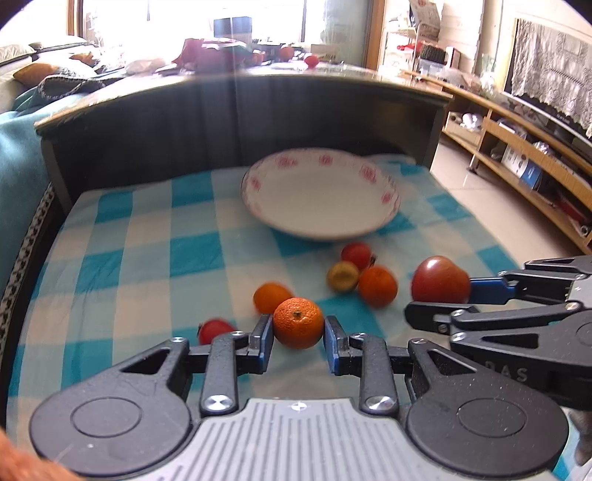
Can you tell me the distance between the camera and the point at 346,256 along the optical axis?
0.244m

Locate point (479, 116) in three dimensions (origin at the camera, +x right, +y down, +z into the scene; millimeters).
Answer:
(950, -730, 1074)

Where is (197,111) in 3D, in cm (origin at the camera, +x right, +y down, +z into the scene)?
(-12.2, -17.5, 28.4)

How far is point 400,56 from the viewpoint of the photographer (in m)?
1.594

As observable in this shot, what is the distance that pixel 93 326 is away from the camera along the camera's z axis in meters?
0.186

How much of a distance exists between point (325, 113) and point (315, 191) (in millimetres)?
117

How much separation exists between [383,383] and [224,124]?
33.3 centimetres

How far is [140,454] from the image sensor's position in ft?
0.124

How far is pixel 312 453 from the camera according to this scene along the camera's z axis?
1.76 inches

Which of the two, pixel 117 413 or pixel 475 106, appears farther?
pixel 475 106

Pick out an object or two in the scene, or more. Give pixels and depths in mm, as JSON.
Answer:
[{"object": "mandarin", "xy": [298, 323], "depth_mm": 133}]

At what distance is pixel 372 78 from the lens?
1.045 ft

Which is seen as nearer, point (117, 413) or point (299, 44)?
point (117, 413)

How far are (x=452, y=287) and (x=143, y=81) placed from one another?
18.71 inches

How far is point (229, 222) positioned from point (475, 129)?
1.403 m

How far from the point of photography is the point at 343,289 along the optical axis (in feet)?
0.744

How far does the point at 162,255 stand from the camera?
0.253 metres

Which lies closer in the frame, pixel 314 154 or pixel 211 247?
pixel 211 247
